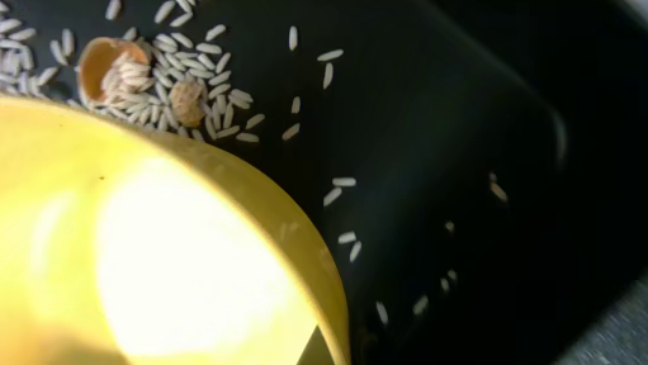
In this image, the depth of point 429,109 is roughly 11.7 cm.
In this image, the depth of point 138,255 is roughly 12.9 cm.
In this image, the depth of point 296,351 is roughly 12.5 cm.
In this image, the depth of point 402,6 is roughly 11.3 cm.
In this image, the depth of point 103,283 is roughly 13.2 cm.
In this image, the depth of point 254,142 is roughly 12.3 cm.
